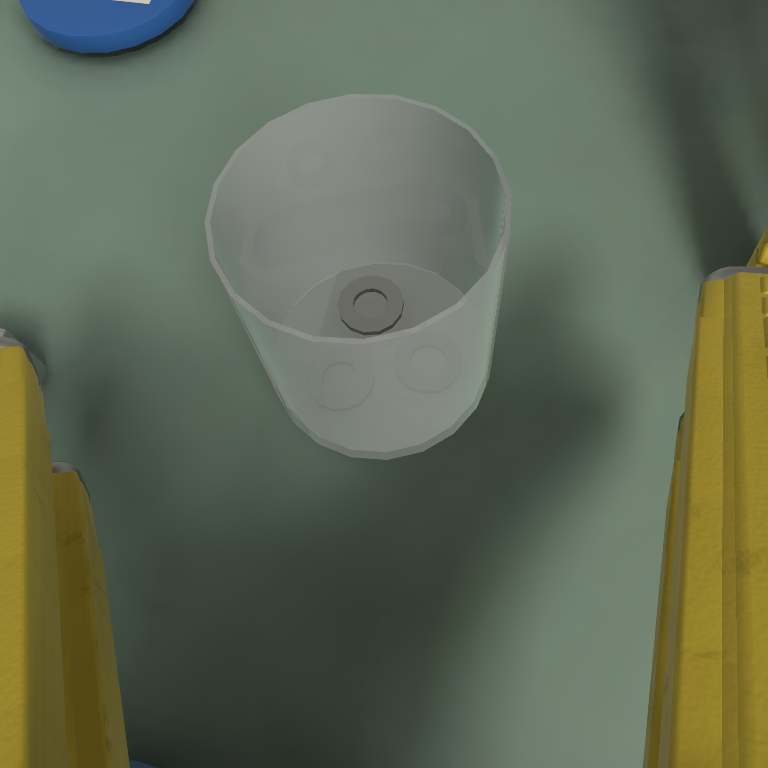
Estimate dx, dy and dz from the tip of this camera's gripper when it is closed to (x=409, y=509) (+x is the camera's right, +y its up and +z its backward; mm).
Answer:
(10, -32, -53)

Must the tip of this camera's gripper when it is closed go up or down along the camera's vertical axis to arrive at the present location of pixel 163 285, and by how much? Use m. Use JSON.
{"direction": "up", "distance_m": 0.034}

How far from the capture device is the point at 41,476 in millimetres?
111

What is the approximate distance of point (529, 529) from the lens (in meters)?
0.195

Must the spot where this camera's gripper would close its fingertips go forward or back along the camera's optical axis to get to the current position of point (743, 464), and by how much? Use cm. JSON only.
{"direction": "back", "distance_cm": 6.0}

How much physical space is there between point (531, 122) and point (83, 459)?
0.183 m

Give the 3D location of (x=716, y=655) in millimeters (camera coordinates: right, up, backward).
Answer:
(31, -25, -68)

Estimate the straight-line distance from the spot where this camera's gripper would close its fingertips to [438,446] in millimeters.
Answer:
64

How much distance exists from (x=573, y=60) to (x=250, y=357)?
16.0 centimetres

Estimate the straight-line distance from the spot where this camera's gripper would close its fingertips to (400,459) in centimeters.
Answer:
6.2

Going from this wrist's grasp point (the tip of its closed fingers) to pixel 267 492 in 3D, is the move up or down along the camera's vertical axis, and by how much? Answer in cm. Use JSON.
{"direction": "down", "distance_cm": 2.8}

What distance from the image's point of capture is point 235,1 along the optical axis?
290mm

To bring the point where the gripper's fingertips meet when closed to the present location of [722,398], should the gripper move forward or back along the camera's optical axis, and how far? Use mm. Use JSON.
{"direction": "back", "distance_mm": 47}

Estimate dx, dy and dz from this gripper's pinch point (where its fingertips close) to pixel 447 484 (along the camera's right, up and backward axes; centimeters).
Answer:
(2.1, -2.5, -5.5)

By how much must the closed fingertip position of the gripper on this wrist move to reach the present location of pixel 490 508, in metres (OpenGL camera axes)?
(0.032, -0.031, -0.051)

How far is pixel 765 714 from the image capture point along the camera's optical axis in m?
0.061

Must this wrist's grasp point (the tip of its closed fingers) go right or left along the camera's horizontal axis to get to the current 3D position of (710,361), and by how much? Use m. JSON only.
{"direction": "right", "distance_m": 0.051}

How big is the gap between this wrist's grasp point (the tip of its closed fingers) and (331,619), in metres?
0.073

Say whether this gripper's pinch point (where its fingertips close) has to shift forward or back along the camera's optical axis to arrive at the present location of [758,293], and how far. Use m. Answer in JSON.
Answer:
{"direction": "back", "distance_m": 0.026}
